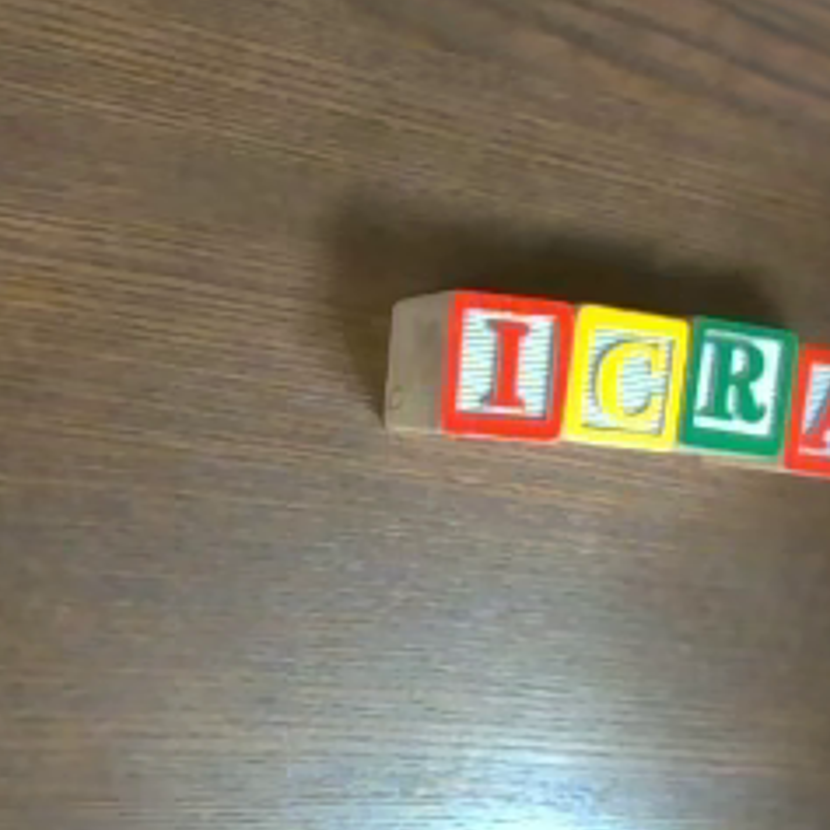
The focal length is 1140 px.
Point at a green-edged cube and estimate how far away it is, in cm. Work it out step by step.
Location: (744, 355)
Opposite edges: (730, 457), (746, 328)
Apparent span = √((746 − 730)² + (457 − 328)²) = 130 px
Actual span ≈ 3.0 cm
Depth = focal length × actual span / apparent span = 1140 × 3.0 / 130 = 26.3 cm
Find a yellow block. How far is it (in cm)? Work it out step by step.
Location: (625, 365)
Opposite edges: (618, 447), (635, 312)
Apparent span = √((635 − 618)² + (447 − 312)²) = 136 px
Actual span ≈ 3.0 cm
Depth = focal length × actual span / apparent span = 1140 × 3.0 / 136 = 25.1 cm
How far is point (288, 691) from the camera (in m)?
0.27
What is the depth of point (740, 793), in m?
0.31
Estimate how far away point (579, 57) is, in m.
0.27
